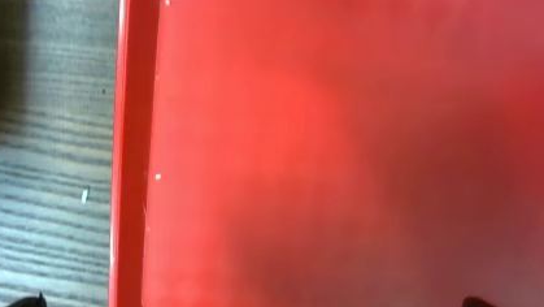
[request] Could you estimate how far the spot at (135,46) is from the camera? Reply in plain English.
[reply] 17.0 centimeters or so.
[request] Work out how far the spot at (234,104) is from the camera's viewpoint. Reply in plain English.
[reply] It's 19.2 centimeters away.
[request] Estimate the distance that separates the spot at (170,202) and the spot at (201,11). Reply in plain English.
[reply] 8.8 centimeters
[request] Calculate the distance from the spot at (234,104) to the spot at (38,216). Reply in plain English.
[reply] Close to 10.8 centimeters.
[request] I'm trying to figure out how much farther back the spot at (451,119) is than the spot at (201,11). Any idea? Reply in plain English.
[reply] 2.7 centimeters more distance.
